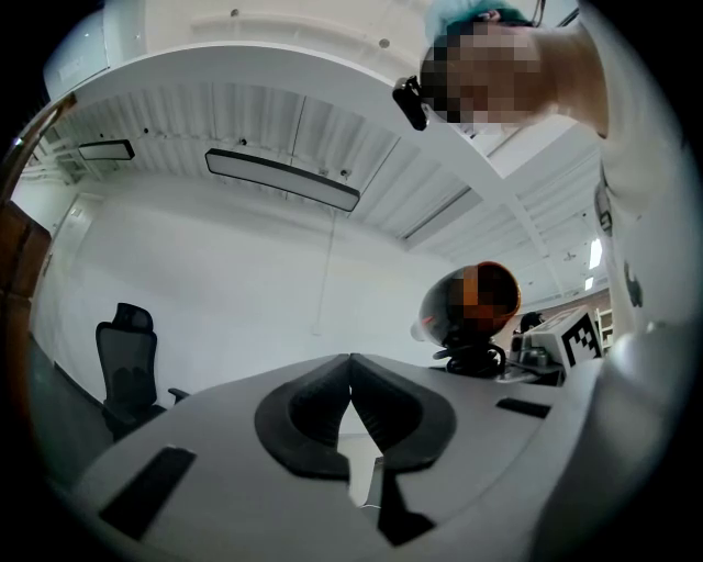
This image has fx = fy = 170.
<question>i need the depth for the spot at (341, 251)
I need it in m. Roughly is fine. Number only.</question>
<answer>1.6</answer>
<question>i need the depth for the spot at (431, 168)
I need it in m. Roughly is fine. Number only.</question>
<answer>1.1</answer>
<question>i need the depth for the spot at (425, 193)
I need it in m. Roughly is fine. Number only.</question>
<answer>1.4</answer>
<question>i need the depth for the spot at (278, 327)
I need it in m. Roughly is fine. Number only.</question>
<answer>1.2</answer>
